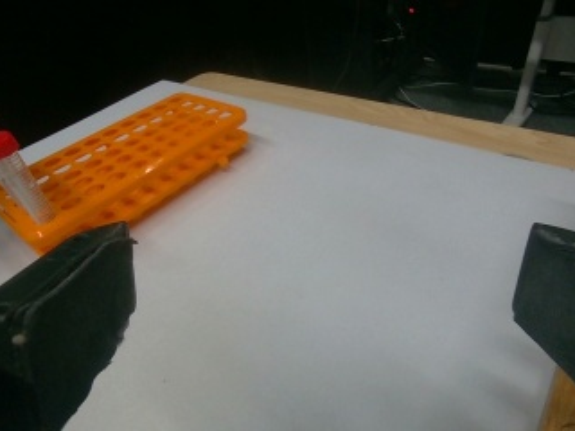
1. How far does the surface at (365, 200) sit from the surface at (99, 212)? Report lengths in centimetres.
23.2 centimetres
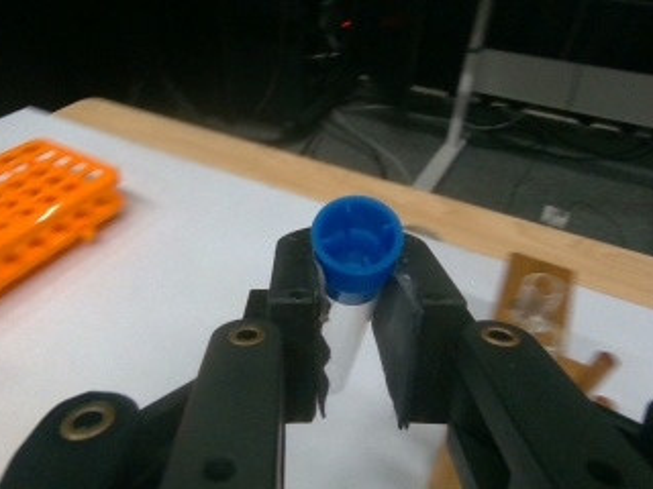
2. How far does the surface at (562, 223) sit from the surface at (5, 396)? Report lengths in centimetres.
152.8 centimetres
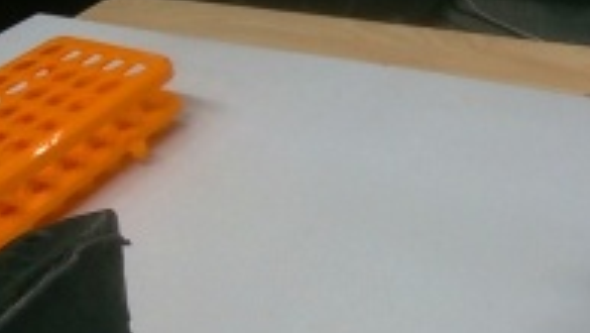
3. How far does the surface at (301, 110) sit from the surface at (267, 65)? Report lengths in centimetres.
7.5 centimetres
